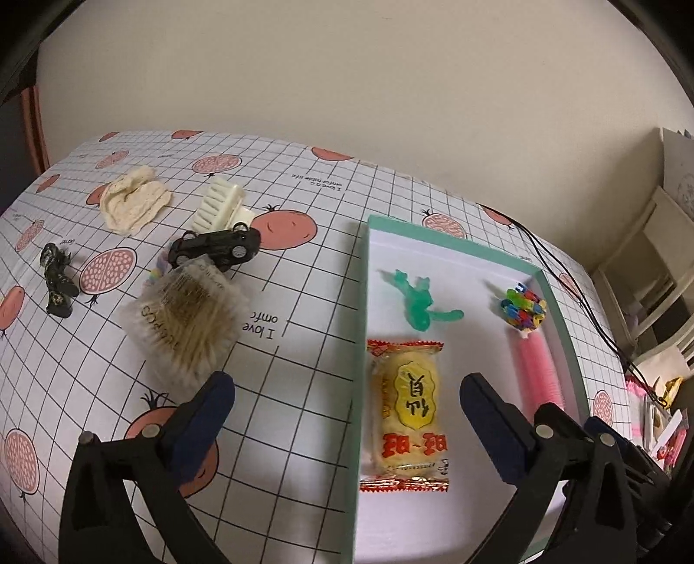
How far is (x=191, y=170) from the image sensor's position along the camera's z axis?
29.3 cm

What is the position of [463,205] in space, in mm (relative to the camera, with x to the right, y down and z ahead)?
(184, -146, 372)

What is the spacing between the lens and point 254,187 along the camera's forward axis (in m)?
0.287

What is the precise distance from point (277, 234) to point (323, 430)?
0.180 metres

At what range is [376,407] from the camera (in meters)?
0.149

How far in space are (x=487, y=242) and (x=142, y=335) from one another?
15.47 inches

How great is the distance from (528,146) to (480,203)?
0.149 m

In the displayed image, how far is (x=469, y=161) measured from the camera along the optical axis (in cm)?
37.6

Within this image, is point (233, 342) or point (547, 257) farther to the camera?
point (547, 257)

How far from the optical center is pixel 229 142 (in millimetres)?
359

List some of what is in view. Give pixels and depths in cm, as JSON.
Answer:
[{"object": "table", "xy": [304, 347], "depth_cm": 18.4}, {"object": "green-rimmed box", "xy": [477, 282], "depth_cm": 26.1}, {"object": "white brush", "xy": [219, 206], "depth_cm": 19.3}, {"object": "pink hair roller", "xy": [538, 369], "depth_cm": 18.9}, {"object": "cream cloth", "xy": [132, 200], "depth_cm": 19.6}, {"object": "cotton swab pack", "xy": [187, 326], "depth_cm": 14.2}]

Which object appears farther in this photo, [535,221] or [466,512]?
[535,221]

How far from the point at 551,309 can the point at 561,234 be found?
0.312 m

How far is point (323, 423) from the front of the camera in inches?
6.08

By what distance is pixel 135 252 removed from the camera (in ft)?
0.646

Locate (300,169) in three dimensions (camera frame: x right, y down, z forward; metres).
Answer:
(-0.062, -0.177, 0.332)

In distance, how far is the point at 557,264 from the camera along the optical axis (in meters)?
0.357

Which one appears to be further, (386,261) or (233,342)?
(386,261)
